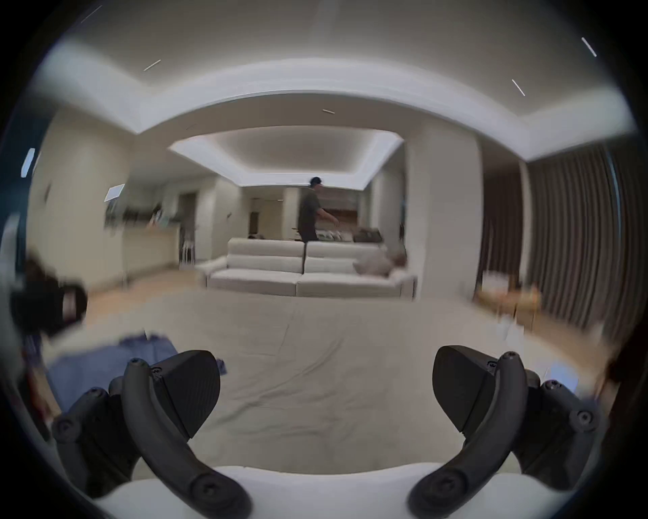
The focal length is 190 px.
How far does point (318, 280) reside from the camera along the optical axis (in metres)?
2.090

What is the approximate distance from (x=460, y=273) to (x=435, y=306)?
4.087ft

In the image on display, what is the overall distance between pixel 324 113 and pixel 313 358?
2460mm

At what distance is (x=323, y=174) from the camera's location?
17.209 feet

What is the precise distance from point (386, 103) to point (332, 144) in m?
1.876

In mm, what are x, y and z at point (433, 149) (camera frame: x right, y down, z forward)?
(1196, -1206, 1650)

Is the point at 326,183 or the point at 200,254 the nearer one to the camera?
the point at 200,254

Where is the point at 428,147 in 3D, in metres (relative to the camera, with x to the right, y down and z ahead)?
(1.133, -1.219, 1.651)

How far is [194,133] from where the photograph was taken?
6.783ft

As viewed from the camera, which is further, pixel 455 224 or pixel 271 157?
pixel 271 157

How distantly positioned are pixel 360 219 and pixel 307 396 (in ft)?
19.442

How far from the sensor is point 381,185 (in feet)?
12.105

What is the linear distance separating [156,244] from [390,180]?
201.25 inches

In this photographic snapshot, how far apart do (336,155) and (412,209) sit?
250.2 cm

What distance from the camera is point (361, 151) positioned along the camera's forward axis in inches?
136.61

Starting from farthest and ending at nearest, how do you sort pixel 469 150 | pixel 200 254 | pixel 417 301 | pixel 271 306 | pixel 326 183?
pixel 326 183 > pixel 200 254 > pixel 469 150 > pixel 417 301 > pixel 271 306

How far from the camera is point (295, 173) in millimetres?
5365

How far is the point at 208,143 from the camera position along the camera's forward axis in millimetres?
2941

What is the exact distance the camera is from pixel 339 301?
1.079 m

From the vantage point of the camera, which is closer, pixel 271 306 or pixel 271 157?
pixel 271 306

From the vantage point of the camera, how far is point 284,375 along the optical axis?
17.78 inches

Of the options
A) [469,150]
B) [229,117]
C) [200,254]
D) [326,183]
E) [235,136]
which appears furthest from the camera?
[326,183]

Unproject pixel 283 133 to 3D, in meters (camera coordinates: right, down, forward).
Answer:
(-0.704, -2.195, 2.829)
